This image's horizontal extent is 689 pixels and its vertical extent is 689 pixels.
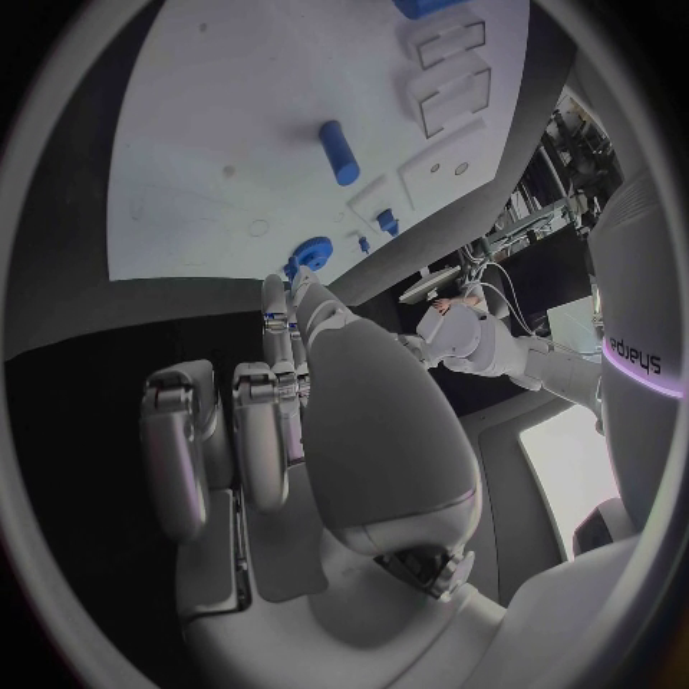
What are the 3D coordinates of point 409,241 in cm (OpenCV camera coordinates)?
(15.8, -18.4, 39.6)

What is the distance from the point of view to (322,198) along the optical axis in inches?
6.94

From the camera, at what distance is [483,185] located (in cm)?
25.3

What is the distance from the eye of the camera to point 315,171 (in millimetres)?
138

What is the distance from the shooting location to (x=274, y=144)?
0.324 feet

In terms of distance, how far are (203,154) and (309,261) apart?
18.2 cm

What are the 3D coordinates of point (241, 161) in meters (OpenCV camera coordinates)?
(-0.066, -0.098, 0.098)

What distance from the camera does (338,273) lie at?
38.9 cm

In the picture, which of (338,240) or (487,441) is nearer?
(338,240)

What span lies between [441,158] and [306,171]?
0.514ft

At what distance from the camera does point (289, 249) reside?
0.775 ft

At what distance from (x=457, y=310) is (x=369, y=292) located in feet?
1.375

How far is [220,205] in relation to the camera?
122 mm

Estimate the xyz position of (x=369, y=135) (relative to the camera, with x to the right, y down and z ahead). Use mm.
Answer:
(25, -138, 124)

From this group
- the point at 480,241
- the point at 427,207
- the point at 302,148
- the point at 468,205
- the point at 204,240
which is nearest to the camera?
the point at 302,148

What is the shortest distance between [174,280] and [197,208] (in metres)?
0.099

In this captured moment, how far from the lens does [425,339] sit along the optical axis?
0.326 m

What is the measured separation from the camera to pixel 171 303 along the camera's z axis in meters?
0.195

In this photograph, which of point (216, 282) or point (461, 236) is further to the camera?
point (461, 236)

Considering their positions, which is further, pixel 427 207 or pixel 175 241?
pixel 427 207

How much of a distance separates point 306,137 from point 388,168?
104 millimetres

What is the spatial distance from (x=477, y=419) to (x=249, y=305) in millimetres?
3165

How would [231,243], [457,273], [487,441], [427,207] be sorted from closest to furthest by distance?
[231,243]
[427,207]
[457,273]
[487,441]
